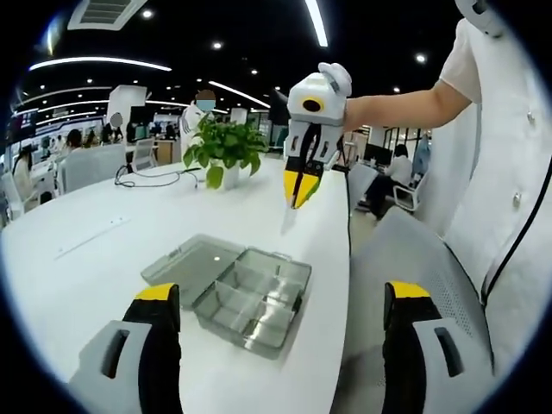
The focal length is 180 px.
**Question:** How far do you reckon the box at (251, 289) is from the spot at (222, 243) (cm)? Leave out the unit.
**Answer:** 10.6

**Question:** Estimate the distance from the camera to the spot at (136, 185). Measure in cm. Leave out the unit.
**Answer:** 63.0

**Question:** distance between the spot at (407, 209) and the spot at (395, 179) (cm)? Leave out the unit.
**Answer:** 46.1

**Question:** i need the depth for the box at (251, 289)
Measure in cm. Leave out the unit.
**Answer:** 26.9

